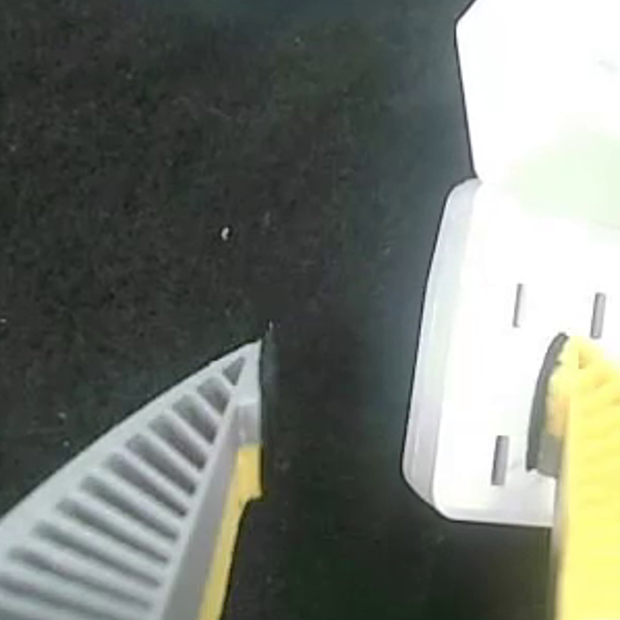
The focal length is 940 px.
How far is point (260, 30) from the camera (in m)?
0.147
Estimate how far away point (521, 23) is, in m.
0.119
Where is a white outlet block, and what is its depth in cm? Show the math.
Location: (519, 278)
Edges: (507, 524), (549, 218)
Size in pixels = sqrt((549 - 507)**2 + (524 - 218)**2) = 309 px
Physical size ~ 4.4 cm
Distance = focal length * physical size / size in pixels = 940 * 4.4 / 309 = 13.4 cm
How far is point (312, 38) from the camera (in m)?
0.148
